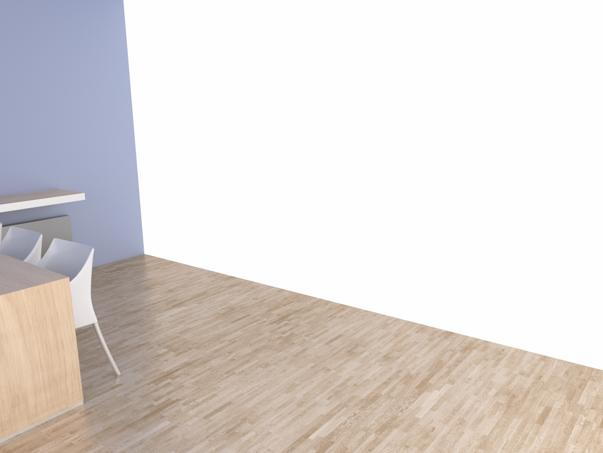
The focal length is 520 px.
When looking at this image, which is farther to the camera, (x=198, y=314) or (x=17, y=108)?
(x=17, y=108)

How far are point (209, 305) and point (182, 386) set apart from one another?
1286 millimetres

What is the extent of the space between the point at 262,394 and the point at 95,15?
4064 mm

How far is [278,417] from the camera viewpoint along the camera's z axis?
2.68 m

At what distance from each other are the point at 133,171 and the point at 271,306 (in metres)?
2.42

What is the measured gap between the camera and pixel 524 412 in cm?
269

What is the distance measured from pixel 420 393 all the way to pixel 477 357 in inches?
24.0

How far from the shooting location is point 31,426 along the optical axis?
103 inches

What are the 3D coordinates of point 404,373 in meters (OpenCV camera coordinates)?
(0.61, 0.87, 3.11)

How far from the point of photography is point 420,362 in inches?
127

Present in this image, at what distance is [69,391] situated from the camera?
9.03 ft

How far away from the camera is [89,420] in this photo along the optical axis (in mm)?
2679

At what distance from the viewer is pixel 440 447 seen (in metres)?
2.42

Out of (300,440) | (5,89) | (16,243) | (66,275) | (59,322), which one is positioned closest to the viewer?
(300,440)

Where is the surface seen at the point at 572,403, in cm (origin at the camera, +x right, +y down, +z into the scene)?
(143, 94, 276)

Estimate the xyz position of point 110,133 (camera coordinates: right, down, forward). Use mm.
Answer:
(-1946, -945, 5319)

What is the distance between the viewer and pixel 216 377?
3.09m

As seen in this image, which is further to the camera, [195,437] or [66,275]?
[66,275]

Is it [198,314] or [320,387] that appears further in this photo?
[198,314]

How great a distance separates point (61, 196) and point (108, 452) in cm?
274

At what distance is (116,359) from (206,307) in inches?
38.4

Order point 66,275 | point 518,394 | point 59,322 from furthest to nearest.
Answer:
point 66,275 > point 518,394 > point 59,322

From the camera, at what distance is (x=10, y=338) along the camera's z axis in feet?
8.13
